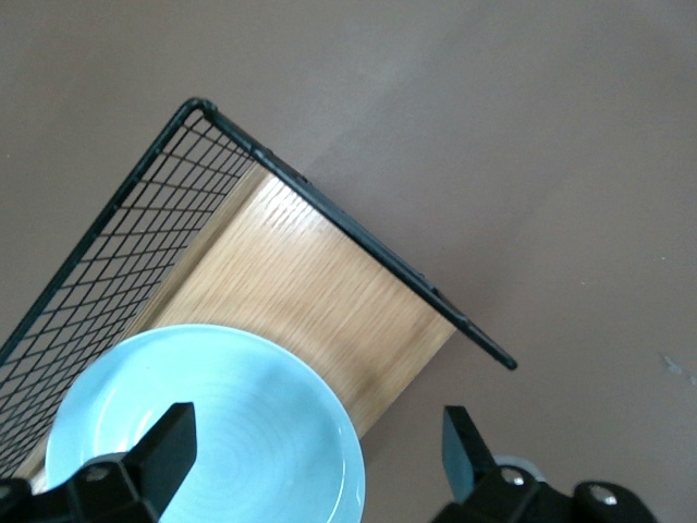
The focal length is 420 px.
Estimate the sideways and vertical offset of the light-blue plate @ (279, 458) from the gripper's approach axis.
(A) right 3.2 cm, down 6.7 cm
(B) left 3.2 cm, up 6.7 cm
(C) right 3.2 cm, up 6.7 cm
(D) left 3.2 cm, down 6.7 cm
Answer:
D
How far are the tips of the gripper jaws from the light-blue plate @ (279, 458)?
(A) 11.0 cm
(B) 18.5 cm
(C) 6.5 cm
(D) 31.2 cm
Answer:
A
